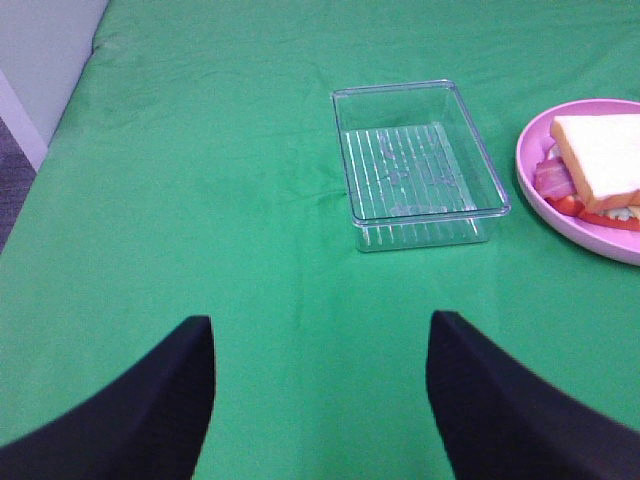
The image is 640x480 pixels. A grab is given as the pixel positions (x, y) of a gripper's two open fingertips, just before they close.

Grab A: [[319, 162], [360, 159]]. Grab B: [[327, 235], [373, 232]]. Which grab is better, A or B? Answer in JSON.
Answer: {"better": "A", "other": "off_balance"}

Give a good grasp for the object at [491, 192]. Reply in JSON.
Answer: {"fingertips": [[329, 168], [354, 169]]}

